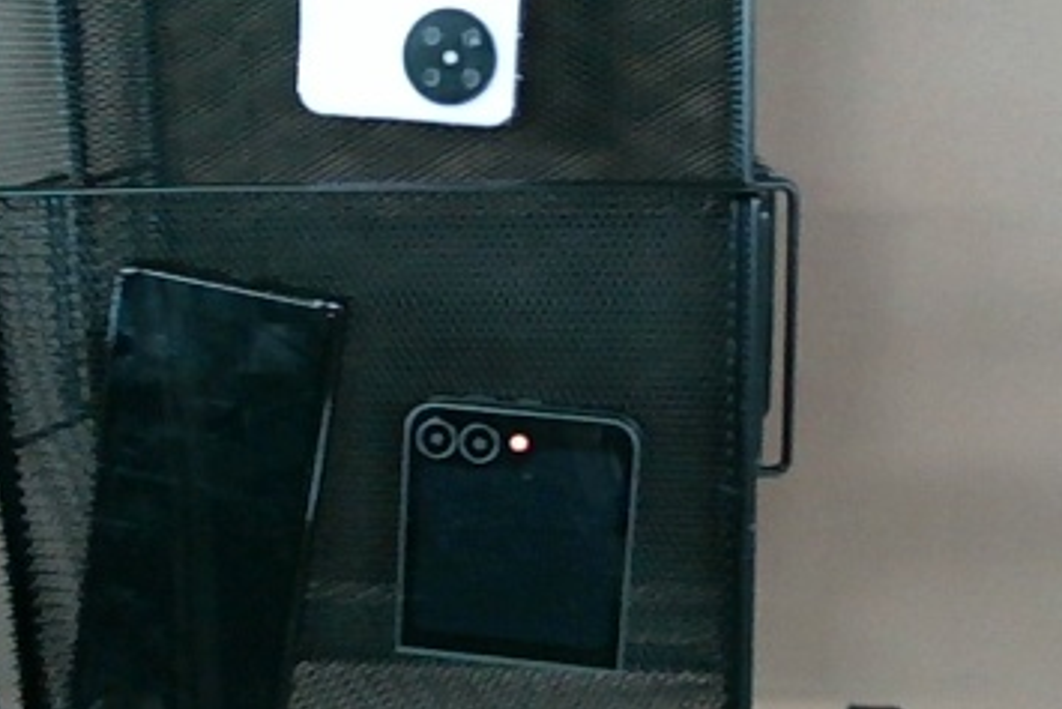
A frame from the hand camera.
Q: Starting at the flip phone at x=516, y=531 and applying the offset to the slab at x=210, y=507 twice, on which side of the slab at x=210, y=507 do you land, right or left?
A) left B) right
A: A)
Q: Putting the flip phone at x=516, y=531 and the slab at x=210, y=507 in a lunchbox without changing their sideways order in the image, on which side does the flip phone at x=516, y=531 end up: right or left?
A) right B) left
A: A)
